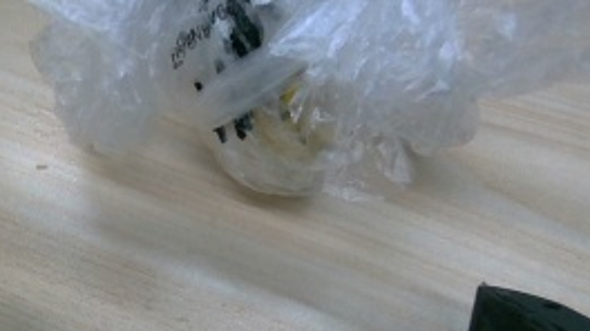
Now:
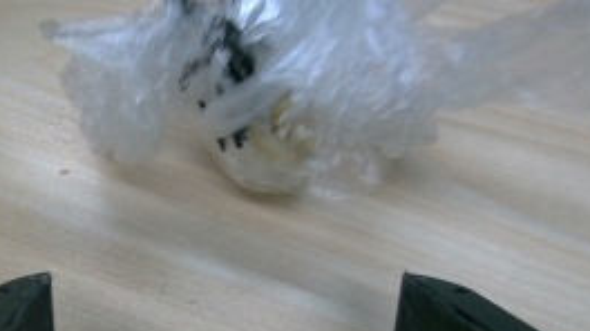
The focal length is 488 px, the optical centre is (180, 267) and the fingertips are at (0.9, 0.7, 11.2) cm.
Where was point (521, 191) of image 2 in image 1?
[565, 202]
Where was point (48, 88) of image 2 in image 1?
[30, 76]
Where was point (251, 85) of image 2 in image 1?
[258, 58]
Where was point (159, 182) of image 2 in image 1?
[149, 181]
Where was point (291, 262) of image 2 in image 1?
[300, 276]
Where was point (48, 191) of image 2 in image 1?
[21, 187]
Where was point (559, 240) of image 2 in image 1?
out of view
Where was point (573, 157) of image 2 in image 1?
out of view
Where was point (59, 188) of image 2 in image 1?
[34, 185]
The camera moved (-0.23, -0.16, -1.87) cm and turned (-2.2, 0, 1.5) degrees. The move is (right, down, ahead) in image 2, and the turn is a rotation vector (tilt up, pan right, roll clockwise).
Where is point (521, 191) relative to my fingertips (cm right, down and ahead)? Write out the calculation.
In image 1: (565, 202)
Lens distortion: small
With the camera's turn undone = (565, 202) rotated by (2.2, 0, -1.5) degrees = (565, 173)
Disparity in x = 565 − 521 = 44 px
Pixels from centre = 565 − 180 = 385 px
Depth = (focal length × move right − pixels from centre × move ahead) / disparity = (488 × (-0.23) − 385 × (-1.87)) / 44 = (-112.24 − (-719.95)) / 44 = 607.71 / 44 = 13.8 cm
Right of the camera ≈ 9.8 cm
Down from the camera ≈ -2.2 cm
Offset = (right, down, depth) − fingertips = (9.8, -2.2, 13.8) − (0.9, 0.7, 11.2) = (8.9, -2.9, 2.6) cm
If I closed now, would that point be between the fingertips? no
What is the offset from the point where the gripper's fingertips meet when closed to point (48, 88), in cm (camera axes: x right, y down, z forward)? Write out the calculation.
In image 1: (30, 76)
Lens distortion: small
With the camera's turn undone = (30, 76) rotated by (2.2, 0, -1.5) degrees = (22, 58)
Disparity in y = 58 − 88 = -30 px
Pixels from centre = 58 − 267 = -209 px
Depth = (focal length × move down − pixels from centre × move ahead) / disparity = (488 × (-0.16) − (-209) × (-1.87)) / (-30) = (-78.08 − 390.83) / (-30) = -468.91 / (-30) = 15.6 cm
Right of the camera = (x − centre x) × depth / focal length = (48 − 180) × 15.6 / 488 = -4.2 cm
Down from the camera = (y − centre y) × depth / focal length = (88 − 267) × 15.6 / 488 = -5.7 cm
Offset = (right, down, depth) − fingertips = (-4.2, -5.7, 15.6) − (0.9, 0.7, 11.2) = (-5.1, -6.4, 4.4) cm
If I closed now, would that point be between the fingertips? no
